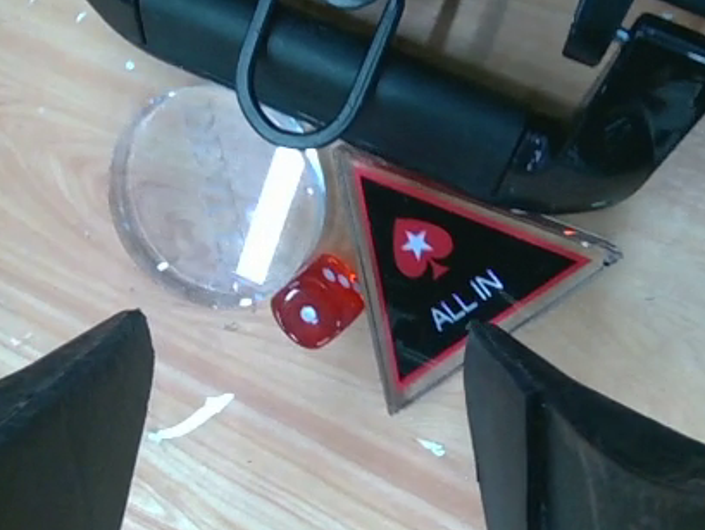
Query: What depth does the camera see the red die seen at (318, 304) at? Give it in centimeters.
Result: 19 centimeters
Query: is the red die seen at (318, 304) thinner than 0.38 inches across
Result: No
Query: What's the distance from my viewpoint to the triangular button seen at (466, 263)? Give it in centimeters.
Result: 17 centimeters
